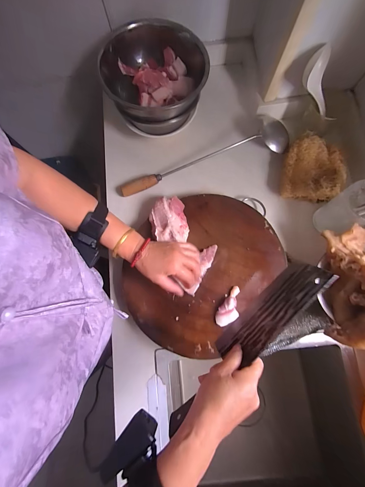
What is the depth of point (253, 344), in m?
0.298
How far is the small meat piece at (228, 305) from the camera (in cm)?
43.8
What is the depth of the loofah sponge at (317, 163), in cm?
49.7
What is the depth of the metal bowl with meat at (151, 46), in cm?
47.5
